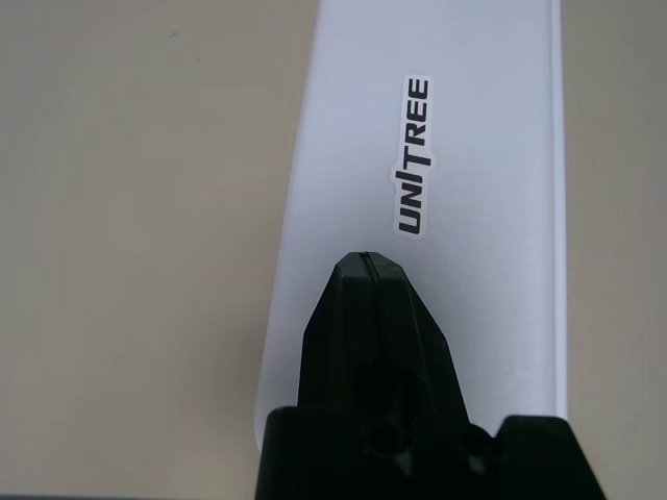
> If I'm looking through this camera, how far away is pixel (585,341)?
0.122 meters
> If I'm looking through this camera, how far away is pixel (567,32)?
0.148 meters
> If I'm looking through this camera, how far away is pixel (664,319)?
0.121 meters
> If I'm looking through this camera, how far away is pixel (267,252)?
0.125 meters
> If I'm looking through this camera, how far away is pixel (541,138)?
0.132 meters
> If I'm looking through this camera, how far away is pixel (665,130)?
0.135 meters
